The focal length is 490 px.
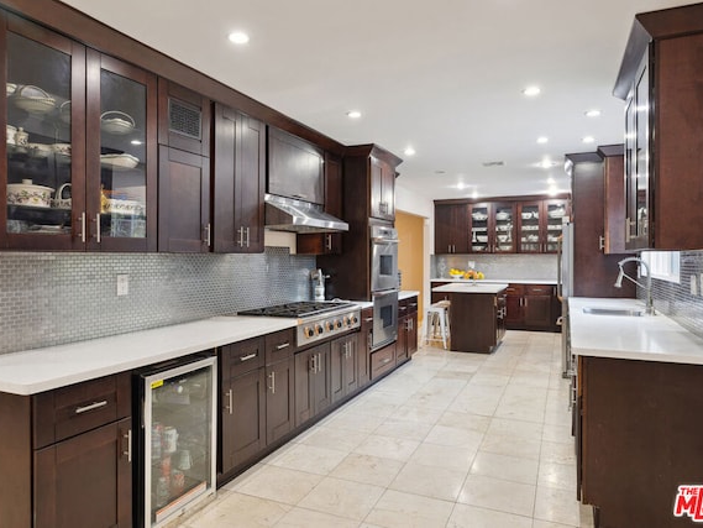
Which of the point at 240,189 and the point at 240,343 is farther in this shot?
the point at 240,189

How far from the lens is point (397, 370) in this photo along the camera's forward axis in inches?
226

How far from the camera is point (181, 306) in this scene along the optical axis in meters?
3.37

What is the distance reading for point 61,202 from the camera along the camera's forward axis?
7.24 feet

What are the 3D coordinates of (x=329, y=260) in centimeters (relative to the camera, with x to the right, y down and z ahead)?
(-24, -4, 515)

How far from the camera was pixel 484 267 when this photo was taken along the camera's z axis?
32.9 feet

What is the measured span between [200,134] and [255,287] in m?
1.51

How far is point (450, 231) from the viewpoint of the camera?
32.7 ft

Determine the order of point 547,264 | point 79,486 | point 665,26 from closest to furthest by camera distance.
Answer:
point 79,486 → point 665,26 → point 547,264

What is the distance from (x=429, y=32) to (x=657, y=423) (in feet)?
7.31

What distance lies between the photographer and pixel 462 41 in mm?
2614

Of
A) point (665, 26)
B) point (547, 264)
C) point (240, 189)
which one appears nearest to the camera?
point (665, 26)

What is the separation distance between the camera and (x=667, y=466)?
238 cm

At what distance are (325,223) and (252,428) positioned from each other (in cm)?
185

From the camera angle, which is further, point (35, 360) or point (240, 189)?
point (240, 189)

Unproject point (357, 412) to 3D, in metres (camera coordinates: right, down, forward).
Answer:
(0.05, 1.29, 4.26)

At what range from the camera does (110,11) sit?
2.24m

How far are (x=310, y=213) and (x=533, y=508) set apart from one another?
2711 mm

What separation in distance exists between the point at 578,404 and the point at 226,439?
6.48 feet

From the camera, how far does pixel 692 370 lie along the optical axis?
7.68 ft

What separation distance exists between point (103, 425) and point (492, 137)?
4.04 m

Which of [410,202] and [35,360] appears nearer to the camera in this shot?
[35,360]

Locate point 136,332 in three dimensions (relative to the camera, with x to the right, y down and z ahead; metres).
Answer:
(-1.32, 0.42, 2.98)
